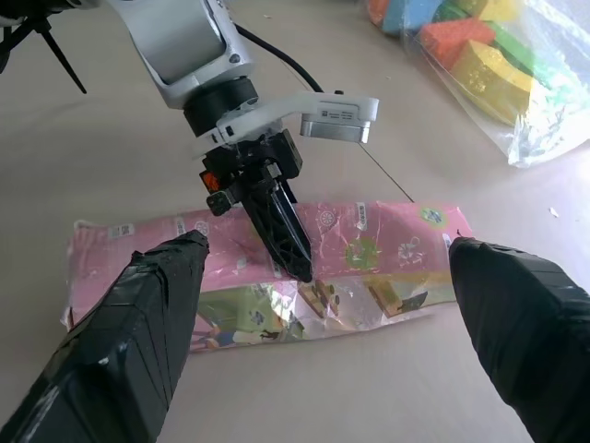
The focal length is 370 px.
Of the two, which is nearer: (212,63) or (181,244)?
(181,244)

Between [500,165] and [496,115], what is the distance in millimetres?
75

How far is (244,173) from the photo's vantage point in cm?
21.3

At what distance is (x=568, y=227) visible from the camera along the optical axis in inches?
15.09

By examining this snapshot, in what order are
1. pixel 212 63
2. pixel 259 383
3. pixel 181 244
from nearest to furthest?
pixel 181 244 < pixel 212 63 < pixel 259 383

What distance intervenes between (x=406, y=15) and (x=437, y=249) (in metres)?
0.419

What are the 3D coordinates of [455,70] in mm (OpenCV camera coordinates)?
(223, -203, 487)

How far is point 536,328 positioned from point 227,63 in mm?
185

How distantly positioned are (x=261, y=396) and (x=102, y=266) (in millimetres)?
127

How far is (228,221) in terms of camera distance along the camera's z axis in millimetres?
241

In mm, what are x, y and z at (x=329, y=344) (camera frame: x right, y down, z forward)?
(28, 89, 262)

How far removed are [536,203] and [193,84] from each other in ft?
1.261

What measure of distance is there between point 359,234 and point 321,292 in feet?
0.163

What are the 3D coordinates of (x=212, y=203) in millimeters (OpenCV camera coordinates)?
(-47, -11, 220)

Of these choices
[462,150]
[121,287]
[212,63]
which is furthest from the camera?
[462,150]

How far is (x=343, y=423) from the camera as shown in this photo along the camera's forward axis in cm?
23.3

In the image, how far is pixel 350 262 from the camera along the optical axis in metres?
0.256

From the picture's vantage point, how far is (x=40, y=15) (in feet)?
0.688

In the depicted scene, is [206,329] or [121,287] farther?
[206,329]

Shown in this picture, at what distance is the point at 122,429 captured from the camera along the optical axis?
0.061 meters

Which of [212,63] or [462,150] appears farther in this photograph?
[462,150]

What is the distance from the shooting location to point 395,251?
263mm

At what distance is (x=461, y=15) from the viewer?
1.690 ft
